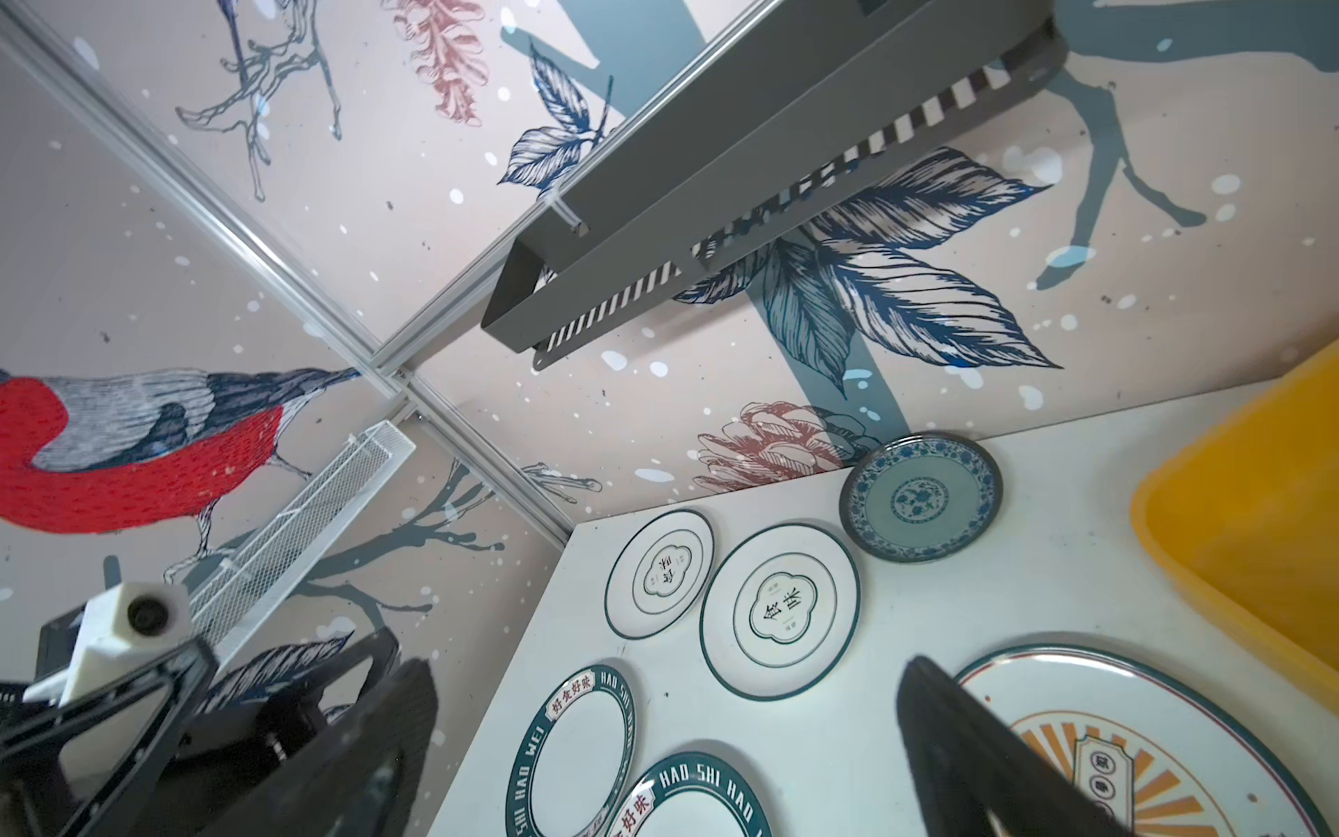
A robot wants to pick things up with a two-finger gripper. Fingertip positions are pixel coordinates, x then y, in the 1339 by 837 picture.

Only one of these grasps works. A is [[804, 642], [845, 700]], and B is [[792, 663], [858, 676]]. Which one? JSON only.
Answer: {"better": "A", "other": "slips"}

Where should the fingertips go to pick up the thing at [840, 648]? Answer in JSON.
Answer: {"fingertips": [[808, 631], [834, 716]]}

